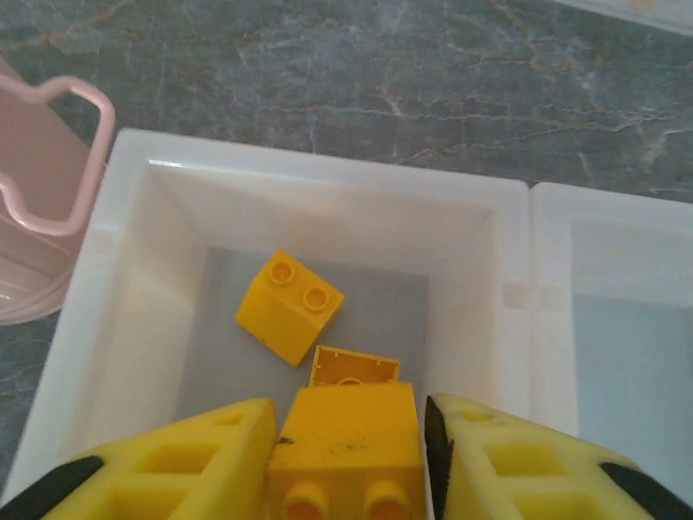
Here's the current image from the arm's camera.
Prompt: From the camera's point of view, which is nearer: the pink cup at (x=44, y=206) or the tray at (x=126, y=233)?
Response: The tray.

Prompt: Where along the depth axis is pixel (x=494, y=398), counting from the camera? A rough figure will do.
Response: 11 centimeters.

Prompt: Depth-wise, the yellow brick at (x=343, y=455) or pixel (x=552, y=484): which comes first?
Response: Pixel (x=552, y=484).

Prompt: How far away from the viewer does pixel (x=370, y=494) sit? A rough figure will do.
Response: 7 centimeters.

Prompt: Pixel (x=329, y=308): more than 10 centimeters from the lens or not? (yes/no)
Response: Yes.

